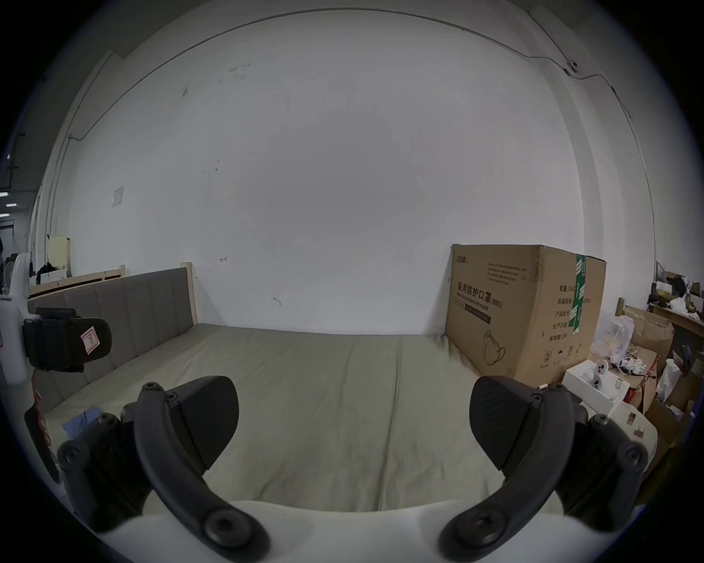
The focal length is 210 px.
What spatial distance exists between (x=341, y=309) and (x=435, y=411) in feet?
2.259

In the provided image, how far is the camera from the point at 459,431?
398mm

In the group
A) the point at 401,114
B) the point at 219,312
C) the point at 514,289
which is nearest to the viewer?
the point at 514,289

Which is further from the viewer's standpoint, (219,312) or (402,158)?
(219,312)

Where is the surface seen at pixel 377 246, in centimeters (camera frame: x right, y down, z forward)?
(12.6, -17.4, 101.9)

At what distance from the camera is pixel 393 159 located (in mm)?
941

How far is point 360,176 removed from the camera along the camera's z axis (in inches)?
37.82

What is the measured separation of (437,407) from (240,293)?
1088mm

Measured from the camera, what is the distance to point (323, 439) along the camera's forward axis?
40.3 cm

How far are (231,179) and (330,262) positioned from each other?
2.506 ft

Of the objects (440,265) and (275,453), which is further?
(440,265)

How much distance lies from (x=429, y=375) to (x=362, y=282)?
1.809 ft

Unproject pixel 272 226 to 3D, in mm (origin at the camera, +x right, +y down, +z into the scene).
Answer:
(-410, -289, 1009)

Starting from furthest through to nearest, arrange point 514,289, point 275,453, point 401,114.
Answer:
point 401,114
point 514,289
point 275,453

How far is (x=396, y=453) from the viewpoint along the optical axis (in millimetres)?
359

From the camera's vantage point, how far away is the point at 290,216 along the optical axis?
1000 mm

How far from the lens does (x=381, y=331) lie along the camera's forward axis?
108.7 centimetres

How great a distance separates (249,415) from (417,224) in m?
1.047

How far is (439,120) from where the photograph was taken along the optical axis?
2.911ft

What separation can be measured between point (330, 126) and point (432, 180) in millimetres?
617

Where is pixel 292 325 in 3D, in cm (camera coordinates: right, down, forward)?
(-32.4, 23.9, 108.9)

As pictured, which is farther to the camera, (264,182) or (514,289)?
(264,182)

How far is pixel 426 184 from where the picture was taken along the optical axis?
37.77 inches
